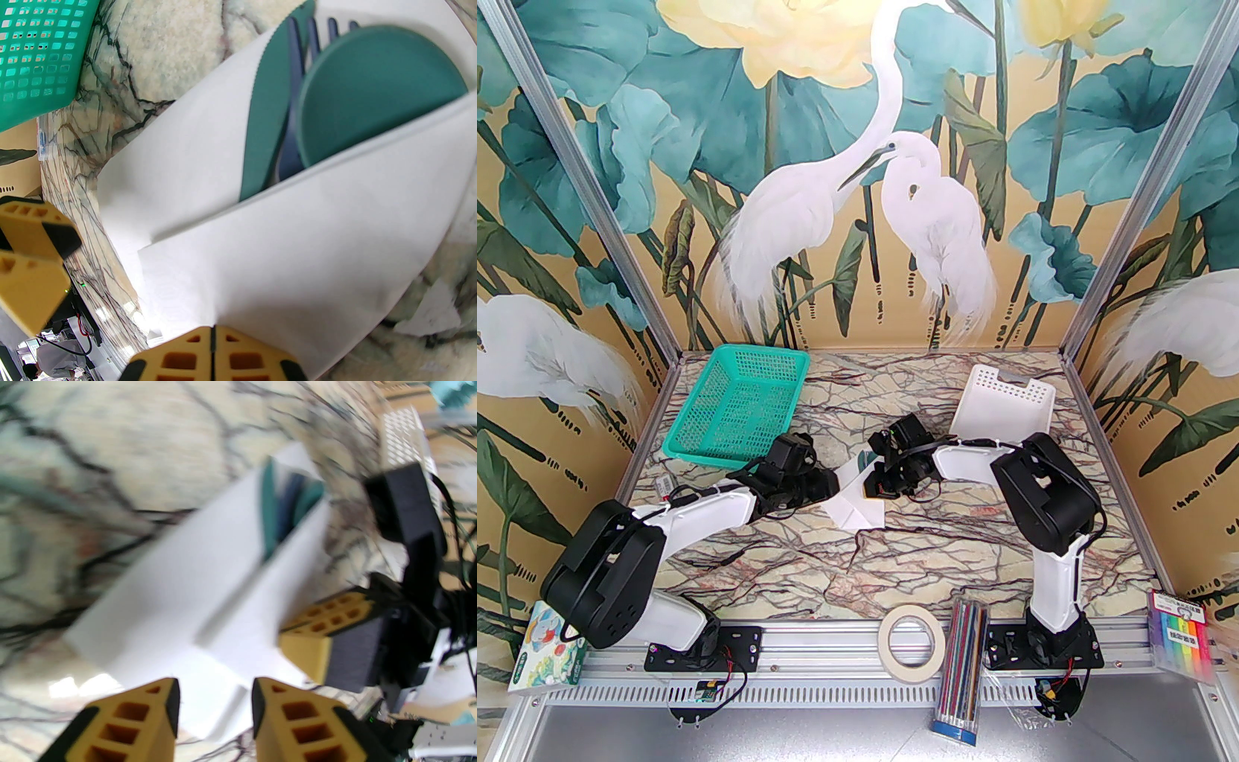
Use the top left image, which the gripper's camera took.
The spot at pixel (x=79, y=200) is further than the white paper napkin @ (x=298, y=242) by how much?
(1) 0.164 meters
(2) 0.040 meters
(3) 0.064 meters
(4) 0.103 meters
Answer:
1
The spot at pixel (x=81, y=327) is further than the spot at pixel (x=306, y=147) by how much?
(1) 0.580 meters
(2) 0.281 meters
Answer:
2
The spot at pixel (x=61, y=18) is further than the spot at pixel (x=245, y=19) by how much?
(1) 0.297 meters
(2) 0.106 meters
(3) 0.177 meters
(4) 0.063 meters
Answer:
4
